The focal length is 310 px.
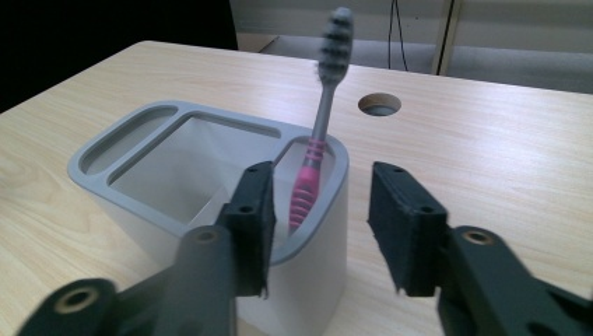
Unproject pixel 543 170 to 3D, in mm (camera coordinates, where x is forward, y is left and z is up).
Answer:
(254, -208, -2)

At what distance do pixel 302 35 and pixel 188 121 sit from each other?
1.529 metres

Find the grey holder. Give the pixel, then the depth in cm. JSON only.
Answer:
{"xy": [211, 184], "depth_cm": 24.1}

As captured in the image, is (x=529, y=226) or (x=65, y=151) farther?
(x=65, y=151)

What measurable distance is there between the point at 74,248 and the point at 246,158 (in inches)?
7.72

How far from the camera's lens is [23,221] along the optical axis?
30.5cm

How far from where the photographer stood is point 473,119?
312mm

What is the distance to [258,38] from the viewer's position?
2.044 metres

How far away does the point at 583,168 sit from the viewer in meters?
0.249

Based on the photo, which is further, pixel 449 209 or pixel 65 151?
pixel 65 151

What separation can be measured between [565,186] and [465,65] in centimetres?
133.6

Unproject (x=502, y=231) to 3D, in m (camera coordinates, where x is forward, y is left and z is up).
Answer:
(0.221, -0.152, -0.047)

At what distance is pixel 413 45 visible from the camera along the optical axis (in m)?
1.348

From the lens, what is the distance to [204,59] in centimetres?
52.5

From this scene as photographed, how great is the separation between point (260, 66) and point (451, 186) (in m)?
0.334

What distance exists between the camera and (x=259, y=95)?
0.413 m

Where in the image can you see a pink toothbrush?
[312, 174]

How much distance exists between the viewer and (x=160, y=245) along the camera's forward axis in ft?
0.515

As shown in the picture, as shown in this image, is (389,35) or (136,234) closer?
(136,234)
